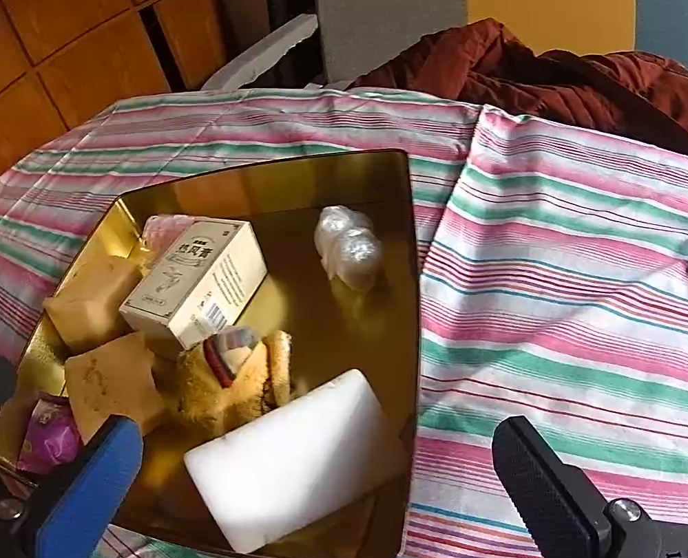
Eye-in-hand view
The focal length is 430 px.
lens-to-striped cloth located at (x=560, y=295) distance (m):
0.26
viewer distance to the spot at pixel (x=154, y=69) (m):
1.06
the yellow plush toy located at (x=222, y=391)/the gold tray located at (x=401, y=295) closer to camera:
yellow plush toy
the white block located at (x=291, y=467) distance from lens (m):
0.18
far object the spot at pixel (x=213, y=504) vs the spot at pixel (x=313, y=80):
spot at pixel (x=313, y=80)
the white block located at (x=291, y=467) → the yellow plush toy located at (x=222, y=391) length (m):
0.05
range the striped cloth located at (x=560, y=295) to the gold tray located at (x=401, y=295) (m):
0.11
